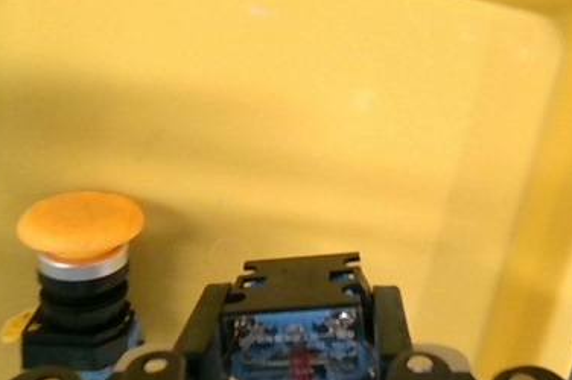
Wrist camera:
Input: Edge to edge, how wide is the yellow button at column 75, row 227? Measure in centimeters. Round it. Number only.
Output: 4
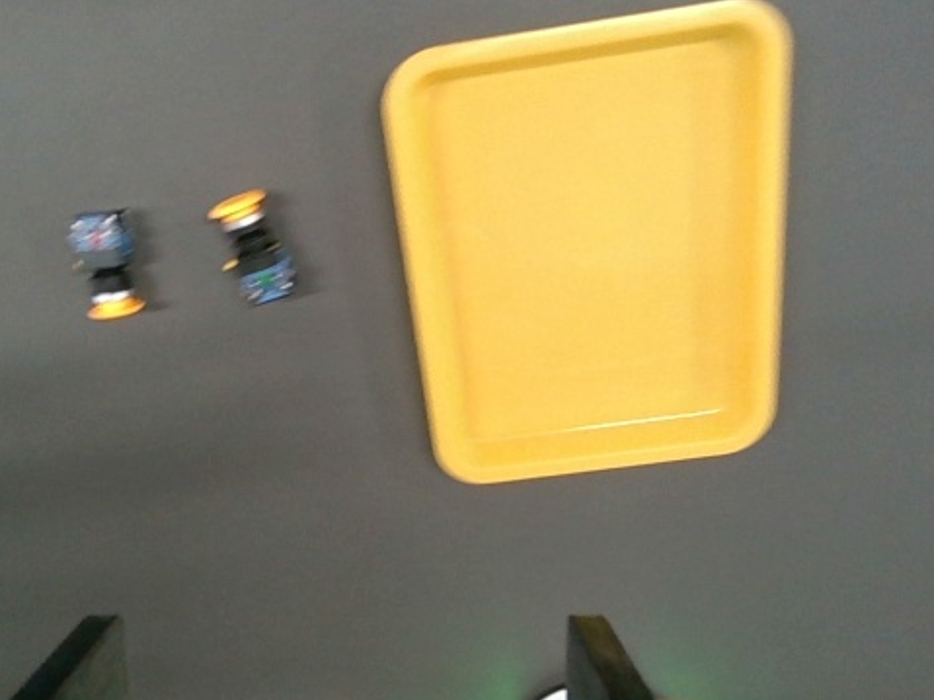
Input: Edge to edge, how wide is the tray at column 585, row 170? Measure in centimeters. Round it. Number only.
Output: 27
